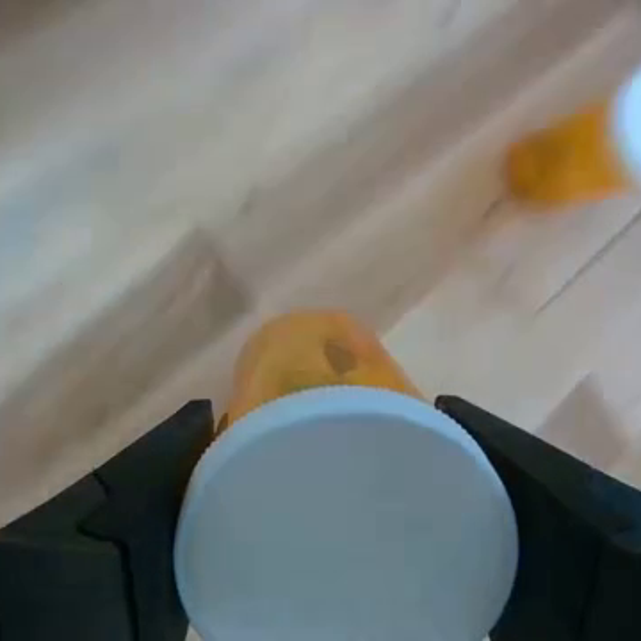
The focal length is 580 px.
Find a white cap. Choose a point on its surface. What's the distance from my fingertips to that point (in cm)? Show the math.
Where the fingertips would meet: at (321, 427), depth ~ 11.0 cm
White cap: at (346, 543), depth ~ 7.4 cm
Ahead = object depth - fingertip depth = 7.4 - 11.0 = -3.6 cm
Right of the fingertips ~ 0.0 cm
Down from the fingertips ~ 0.9 cm
Distance = sqrt(ahead**2 + right**2 + down**2) = sqrt((-3.6)**2 + 0.0**2 + 0.9**2) = 3.7 cm
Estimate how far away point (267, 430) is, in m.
0.072
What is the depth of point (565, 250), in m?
0.290
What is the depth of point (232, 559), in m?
0.074
